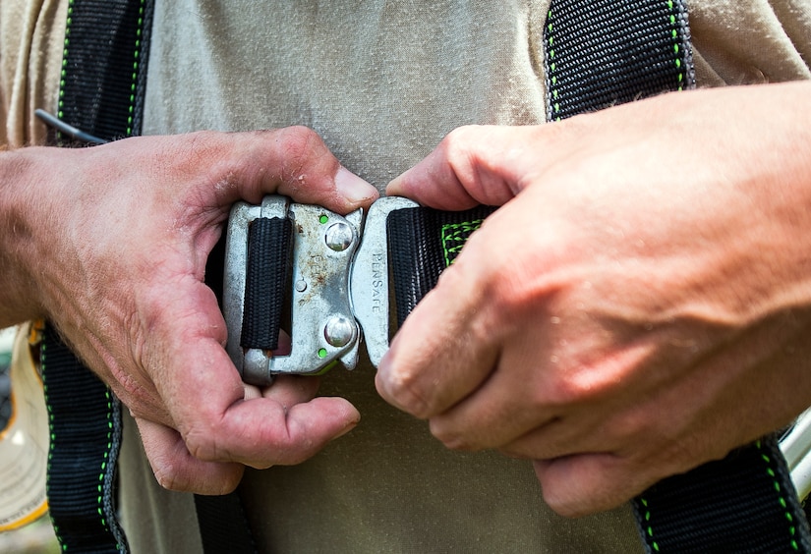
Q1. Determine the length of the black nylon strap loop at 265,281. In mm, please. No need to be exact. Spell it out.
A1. forty-five millimetres

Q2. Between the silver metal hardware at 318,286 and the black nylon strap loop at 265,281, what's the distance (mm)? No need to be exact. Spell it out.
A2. eighteen millimetres

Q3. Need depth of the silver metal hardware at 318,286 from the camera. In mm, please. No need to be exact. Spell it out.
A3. three hundred eighty-nine millimetres

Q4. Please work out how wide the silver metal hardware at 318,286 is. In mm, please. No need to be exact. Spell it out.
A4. sixty-two millimetres

